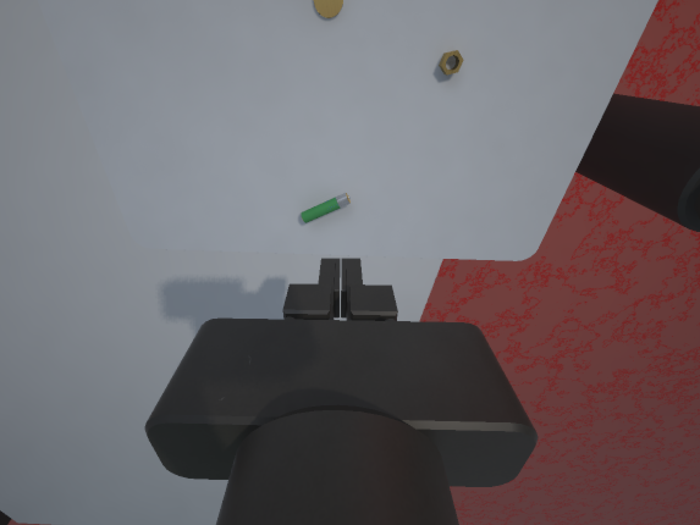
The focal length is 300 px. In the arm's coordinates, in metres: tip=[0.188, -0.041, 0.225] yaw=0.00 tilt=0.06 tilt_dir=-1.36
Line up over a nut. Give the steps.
Nut: at (457, 65)
Spot straight below the gripper: (339, 180)
Gap right in the picture: about 0.079 m
Gap up in the picture: about 0.083 m
Picture right, in the arm's axes = (cos(yaw), sin(yaw)) = (cos(0.00), sin(0.00)) = (1.000, 0.000)
Picture up, in the arm's axes = (-sin(yaw), cos(yaw)) = (0.000, 1.000)
Move = gap right * picture right + gap up * picture up = 0.079 * (1.000, 0.000) + 0.083 * (0.000, 1.000) = (0.079, 0.083) m
Goal = tip + move = (0.188, -0.041) + (0.079, 0.083) = (0.267, 0.042) m
Distance to move = sqrt(0.079^2 + 0.083^2) = 0.115 m
Lined up before the move (within 0.02 m)? 0.115 >= 0.02, so no
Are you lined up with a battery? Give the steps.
Battery: at (325, 208)
Spot straight below the gripper: (339, 180)
Gap right in the picture: about -0.012 m
Gap up in the picture: about -0.022 m
Picture right, in the arm's axes = (cos(yaw), sin(yaw)) = (cos(0.00), sin(0.00)) = (1.000, 0.000)
Picture up, in the arm's axes = (-sin(yaw), cos(yaw)) = (0.000, 1.000)
Move = gap right * picture right + gap up * picture up = -0.012 * (1.000, 0.000) + (-0.022) * (0.000, 1.000) = (-0.012, -0.022) m
Goal = tip + move = (0.188, -0.041) + (-0.012, -0.022) = (0.176, -0.063) m
Distance to move = sqrt((-0.012)^2 + (-0.022)^2) = 0.025 m
Lined up (within 0.02 m)? 0.025 >= 0.02, so no
